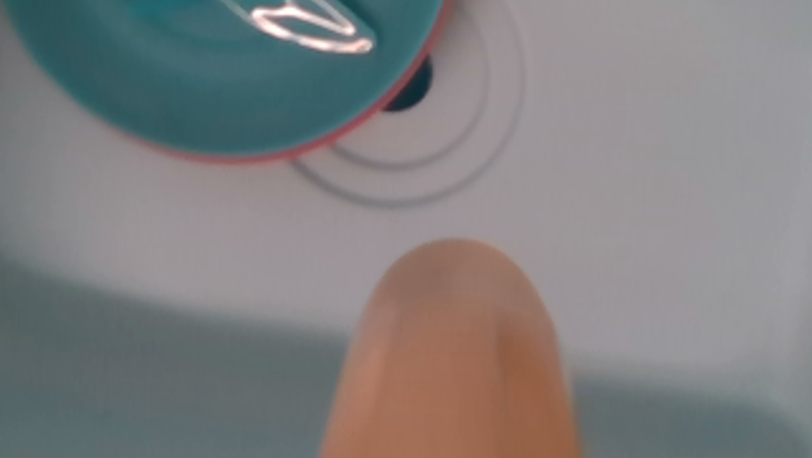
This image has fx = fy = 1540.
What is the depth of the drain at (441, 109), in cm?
33.9
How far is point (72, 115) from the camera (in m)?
0.339
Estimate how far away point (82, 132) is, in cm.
33.9
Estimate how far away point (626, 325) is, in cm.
33.6
